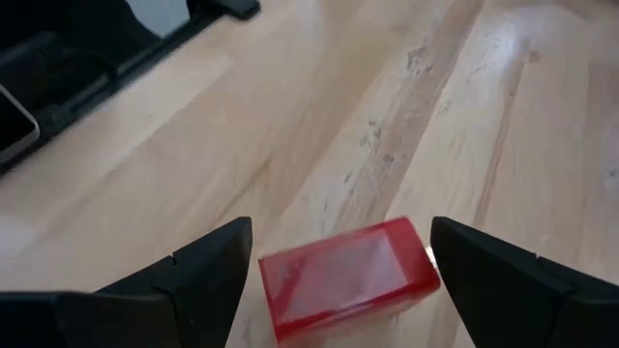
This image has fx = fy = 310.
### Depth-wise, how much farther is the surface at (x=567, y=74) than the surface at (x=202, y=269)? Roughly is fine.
By about 0.17 m.

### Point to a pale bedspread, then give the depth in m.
I can't find the pale bedspread in this picture.

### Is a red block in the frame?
Yes.

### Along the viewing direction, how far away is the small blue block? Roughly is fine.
This image doesn't seem to have a small blue block in it.

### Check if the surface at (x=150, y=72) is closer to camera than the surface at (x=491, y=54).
Yes.

